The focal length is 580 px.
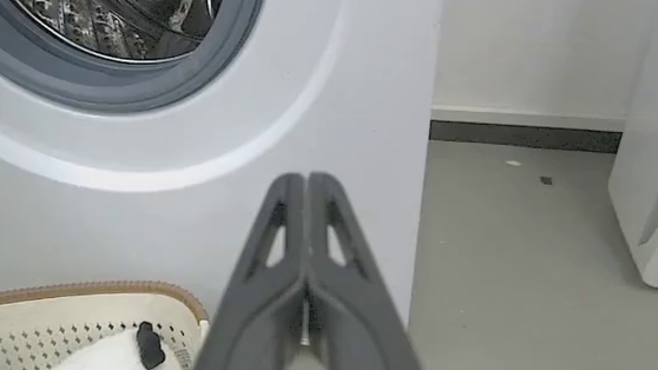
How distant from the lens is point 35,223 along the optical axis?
24.41 inches

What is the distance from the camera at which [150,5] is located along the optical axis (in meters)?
0.860

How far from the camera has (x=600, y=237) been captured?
0.874m

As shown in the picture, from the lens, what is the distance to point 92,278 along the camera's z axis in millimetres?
660

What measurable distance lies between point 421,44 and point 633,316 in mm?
523

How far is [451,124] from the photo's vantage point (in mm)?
1052

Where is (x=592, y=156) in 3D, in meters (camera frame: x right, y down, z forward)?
(0.465, -0.053, 1.045)

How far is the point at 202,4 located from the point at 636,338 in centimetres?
73.5

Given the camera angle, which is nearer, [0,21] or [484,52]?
[0,21]

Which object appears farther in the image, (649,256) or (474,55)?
(474,55)

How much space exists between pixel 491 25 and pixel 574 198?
31.0 centimetres

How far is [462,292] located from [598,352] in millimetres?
171

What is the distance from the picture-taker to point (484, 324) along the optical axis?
0.743m

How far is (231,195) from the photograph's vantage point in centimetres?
55.2

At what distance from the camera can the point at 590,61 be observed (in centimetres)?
94.0

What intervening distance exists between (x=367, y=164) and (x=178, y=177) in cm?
18.8

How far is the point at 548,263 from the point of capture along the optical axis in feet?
2.722

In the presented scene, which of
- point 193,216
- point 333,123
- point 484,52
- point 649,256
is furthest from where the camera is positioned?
point 484,52

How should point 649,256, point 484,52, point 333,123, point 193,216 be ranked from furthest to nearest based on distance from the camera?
1. point 484,52
2. point 649,256
3. point 193,216
4. point 333,123

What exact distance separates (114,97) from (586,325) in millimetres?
617

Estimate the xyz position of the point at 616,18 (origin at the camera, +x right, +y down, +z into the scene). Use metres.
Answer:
(0.439, -0.257, 0.892)

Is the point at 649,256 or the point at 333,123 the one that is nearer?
the point at 333,123

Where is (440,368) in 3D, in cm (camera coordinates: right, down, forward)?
(12.8, 21.1, 68.8)
